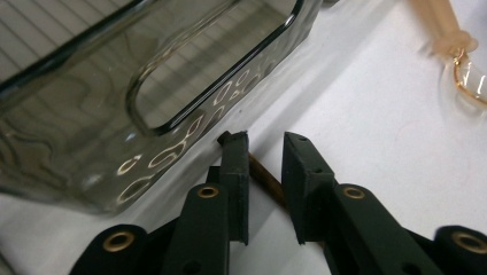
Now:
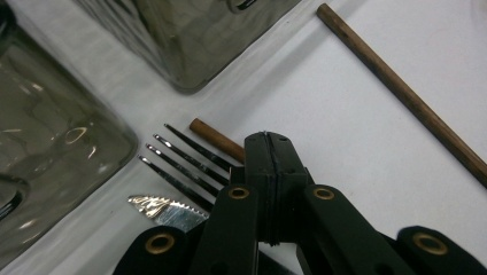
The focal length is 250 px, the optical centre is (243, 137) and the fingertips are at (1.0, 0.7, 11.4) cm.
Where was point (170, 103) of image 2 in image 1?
[84, 229]
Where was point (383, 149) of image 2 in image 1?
out of view
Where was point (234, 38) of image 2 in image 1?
[165, 148]
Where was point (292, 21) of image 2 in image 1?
[246, 109]
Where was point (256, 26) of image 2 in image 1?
[198, 128]
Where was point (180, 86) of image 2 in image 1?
[95, 212]
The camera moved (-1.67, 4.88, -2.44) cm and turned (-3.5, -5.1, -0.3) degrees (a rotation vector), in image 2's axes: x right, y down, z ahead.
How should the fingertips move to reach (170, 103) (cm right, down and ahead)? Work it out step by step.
Same point in image 1: (84, 229)
Lens distortion: small
Corrected for the turn = (84, 229) rotated by (3.5, 5.1, 0.3) degrees = (116, 207)
Disparity in y = 207 - 103 = 104 px
Pixels from centre = 207 - 137 = 70 px
Depth = (focal length × move down - pixels from centre × move ahead) / disparity = (250 × 4.88 - 70 × (-2.44)) / 104 = (1220 - (-170.8)) / 104 = 1390.8 / 104 = 13.4 cm
Right of the camera = (x - centre x) × depth / focal length = (170 - 243) × 13.4 / 250 = -3.9 cm
Down from the camera = (y - centre y) × depth / focal length = (103 - 137) × 13.4 / 250 = -1.8 cm
From the fingertips = (right, down, depth) - fingertips = (-3.9, -1.8, 13.4) - (1.0, 0.7, 11.4) = (-4.9, -2.5, 2.0) cm
Between the fingers? no
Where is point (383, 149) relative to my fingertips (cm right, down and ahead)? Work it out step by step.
Same point in image 1: out of view, so can't triangulate
Depth by eye ≈ 12.4 cm
Right of the camera = (x - centre x) × depth / focal length = (383 - 243) × 12.4 / 250 = 6.9 cm
Down from the camera = (y - centre y) × depth / focal length = (149 - 137) × 12.4 / 250 = 0.6 cm
From the fingertips = (right, down, depth) - fingertips = (6.9, 0.6, 12.4) - (1.0, 0.7, 11.4) = (5.9, -0.1, 1.0) cm
Between the fingers? no
